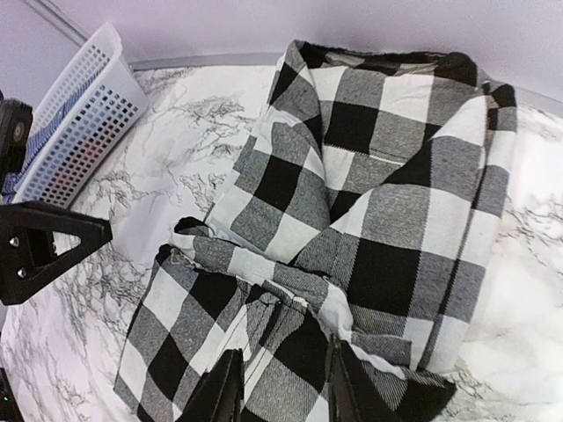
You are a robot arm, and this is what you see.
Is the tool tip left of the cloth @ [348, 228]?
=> yes
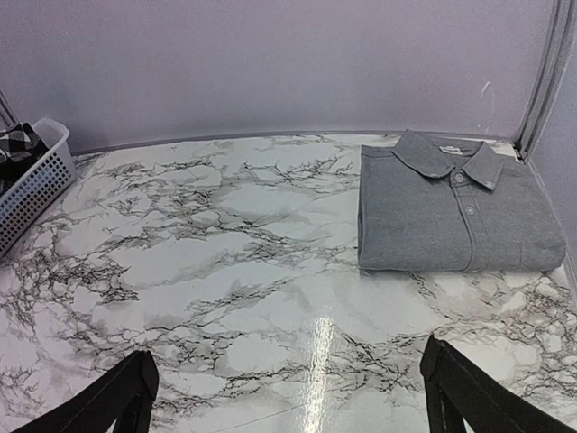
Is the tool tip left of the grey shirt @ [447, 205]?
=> yes
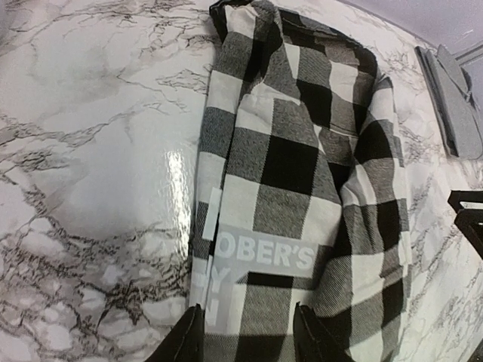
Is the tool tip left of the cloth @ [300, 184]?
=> yes
